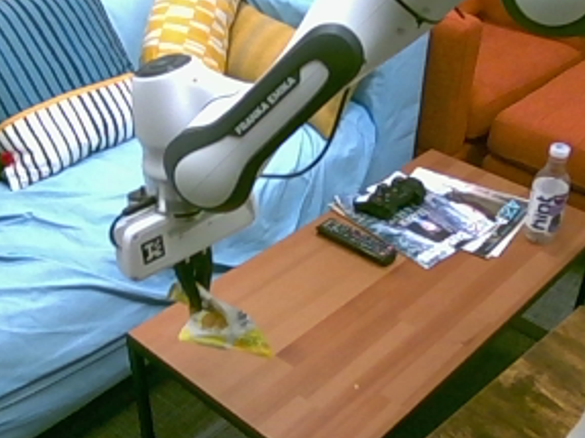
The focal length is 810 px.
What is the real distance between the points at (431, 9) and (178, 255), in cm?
44.8
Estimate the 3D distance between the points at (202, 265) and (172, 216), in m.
0.103
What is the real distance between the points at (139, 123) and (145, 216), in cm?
12.1
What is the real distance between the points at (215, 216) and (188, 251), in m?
0.056
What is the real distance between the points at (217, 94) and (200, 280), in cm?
27.6
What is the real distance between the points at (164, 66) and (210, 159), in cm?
15.7
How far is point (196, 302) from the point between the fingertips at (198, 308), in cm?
2.4
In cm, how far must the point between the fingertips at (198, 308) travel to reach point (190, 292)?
4.5
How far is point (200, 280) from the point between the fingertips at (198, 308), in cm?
5.3
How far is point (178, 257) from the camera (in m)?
1.022
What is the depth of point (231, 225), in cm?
106.5
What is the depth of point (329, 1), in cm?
77.6
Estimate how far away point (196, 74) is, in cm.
90.7
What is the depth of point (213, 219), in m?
1.039
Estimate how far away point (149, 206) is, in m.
0.977
